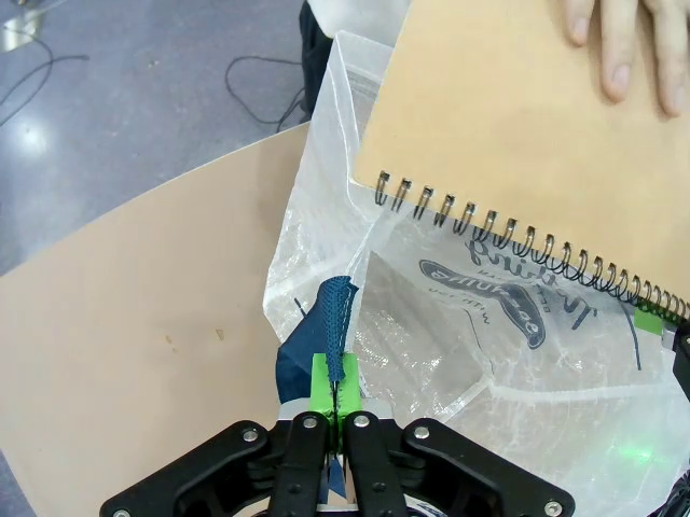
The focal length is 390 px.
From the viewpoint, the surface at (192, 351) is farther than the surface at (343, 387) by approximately 280 millimetres.
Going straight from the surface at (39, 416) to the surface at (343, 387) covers 462 millimetres.
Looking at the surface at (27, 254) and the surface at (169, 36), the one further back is the surface at (169, 36).
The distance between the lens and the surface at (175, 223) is 430 millimetres.
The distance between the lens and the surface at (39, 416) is 359 millimetres.
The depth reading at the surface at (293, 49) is 1463 millimetres.
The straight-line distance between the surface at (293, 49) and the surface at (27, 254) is 1359 millimetres.
